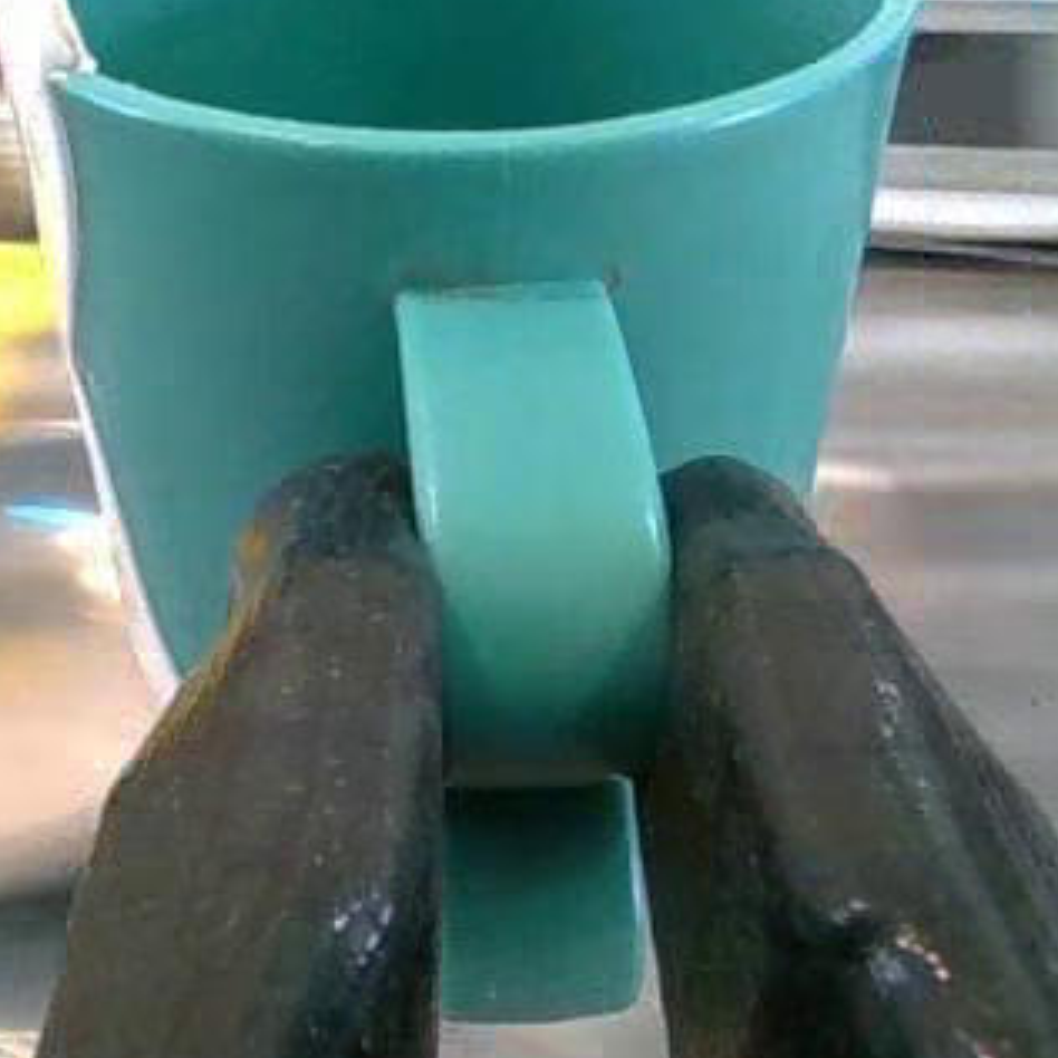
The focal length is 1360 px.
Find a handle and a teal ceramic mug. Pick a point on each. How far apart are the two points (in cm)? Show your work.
Handle: at (534, 470), depth ≈ 8.0 cm
Teal ceramic mug: at (450, 162), depth ≈ 8.8 cm
Offset across the image ≈ 2.0 cm
Depth offset = 8.8 - 8.0 = 0.8 cm
Straight-line distance = sqrt(offset across the image^2 + depth offset^2) = sqrt(2.0^2 + 0.8^2) = 2.2 cm
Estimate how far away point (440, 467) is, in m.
0.08
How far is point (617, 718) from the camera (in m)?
0.08
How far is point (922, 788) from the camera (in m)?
0.06
